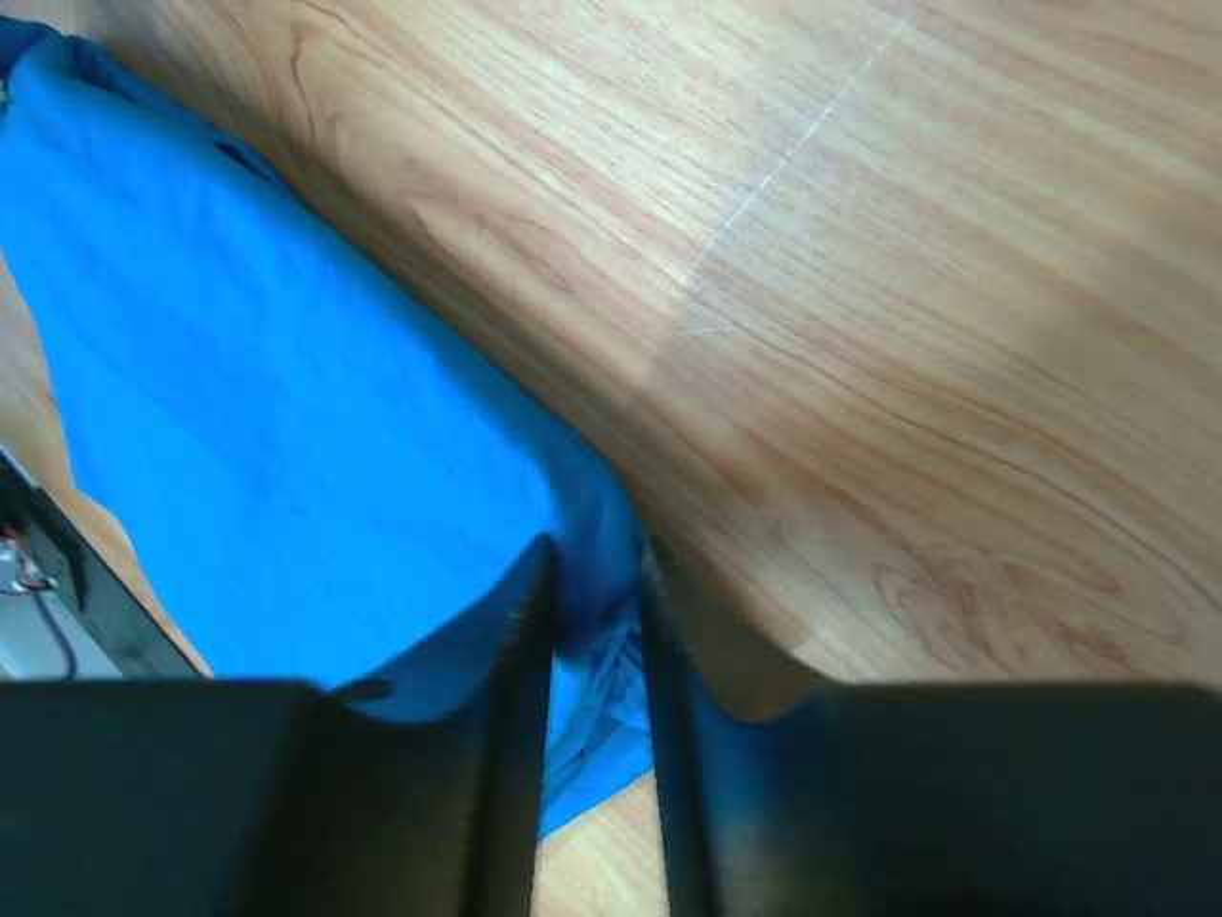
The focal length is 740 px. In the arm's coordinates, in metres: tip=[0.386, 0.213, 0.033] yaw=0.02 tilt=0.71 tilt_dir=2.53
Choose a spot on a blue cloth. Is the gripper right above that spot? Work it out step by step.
Blue cloth: at (268, 383)
Spot straight below the gripper: (597, 556)
Offset right in the picture ≈ -0.098 m
Offset up in the picture ≈ 0.018 m
Picture right, in the arm's axes = (cos(yaw), sin(yaw)) = (cos(0.02), sin(0.02)) = (1.000, 0.020)
Picture up, in the arm's axes = (-sin(yaw), cos(yaw)) = (-0.020, 1.000)
Move = offset right * picture right + offset up * picture up = -0.098 * (1.000, 0.020) + 0.018 * (-0.020, 1.000) = (-0.098, 0.016) m
New position = tip + move = (0.386, 0.213) + (-0.098, 0.016) = (0.288, 0.229) m
Distance to move = sqrt((-0.098)^2 + 0.016^2) = 0.099 m
Lined up (within 0.02 m)? 0.099 >= 0.02, so no
